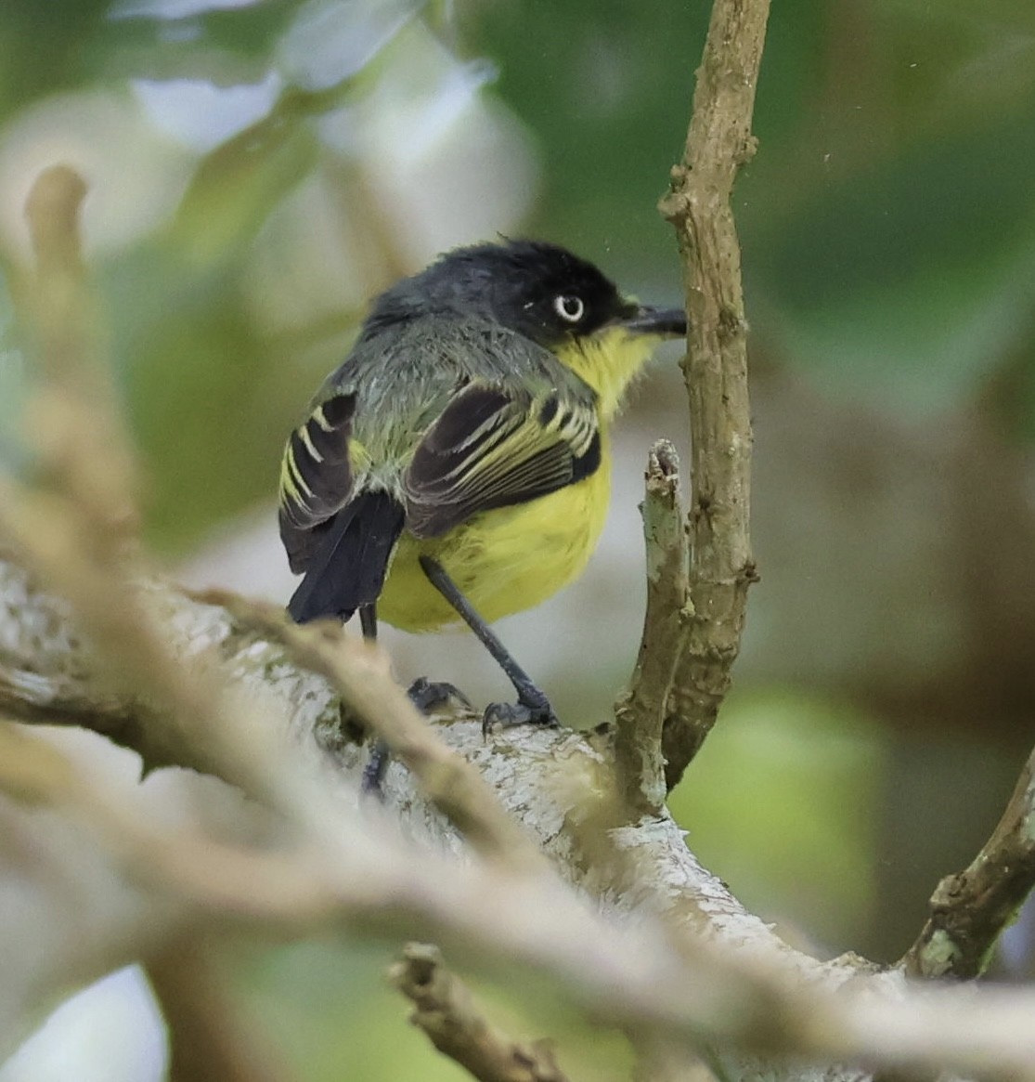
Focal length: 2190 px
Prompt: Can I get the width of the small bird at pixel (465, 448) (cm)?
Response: About 5.3 centimeters.

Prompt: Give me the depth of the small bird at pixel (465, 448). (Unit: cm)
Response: About 36.1 centimeters.

